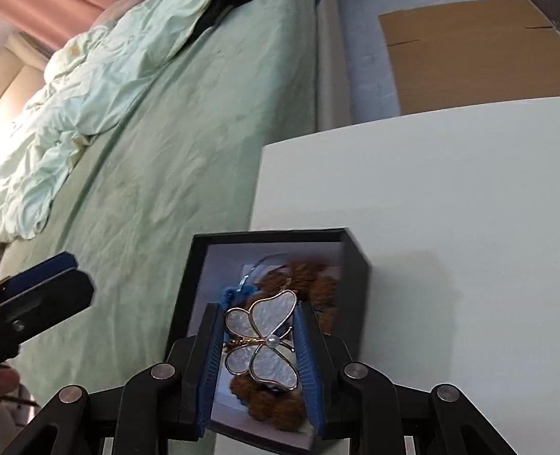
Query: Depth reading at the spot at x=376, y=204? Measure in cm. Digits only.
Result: 21.0
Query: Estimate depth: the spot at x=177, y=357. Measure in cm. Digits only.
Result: 8.4
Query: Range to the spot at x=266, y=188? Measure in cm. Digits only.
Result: 26.6
